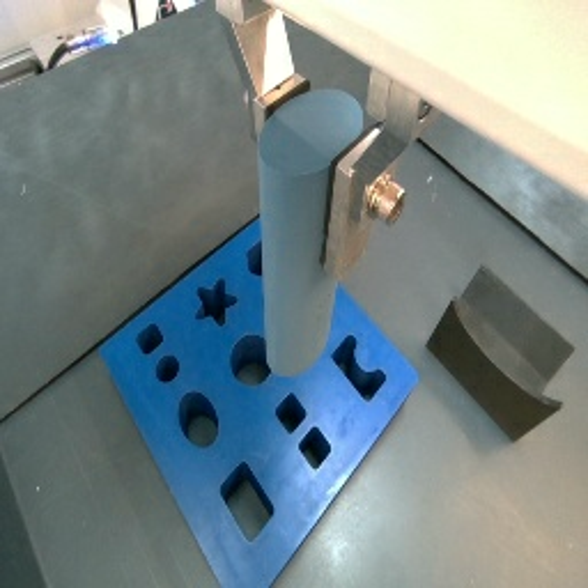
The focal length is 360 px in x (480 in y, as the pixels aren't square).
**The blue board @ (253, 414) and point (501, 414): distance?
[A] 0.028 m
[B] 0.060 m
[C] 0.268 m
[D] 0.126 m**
C

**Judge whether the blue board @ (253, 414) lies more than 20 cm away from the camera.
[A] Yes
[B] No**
A

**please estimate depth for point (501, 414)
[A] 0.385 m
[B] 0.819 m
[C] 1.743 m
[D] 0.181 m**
A

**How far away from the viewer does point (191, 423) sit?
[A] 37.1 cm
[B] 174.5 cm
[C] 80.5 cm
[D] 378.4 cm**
A

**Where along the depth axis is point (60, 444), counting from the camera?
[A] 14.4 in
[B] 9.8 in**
A

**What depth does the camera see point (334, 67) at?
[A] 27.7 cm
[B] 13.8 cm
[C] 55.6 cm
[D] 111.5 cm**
C

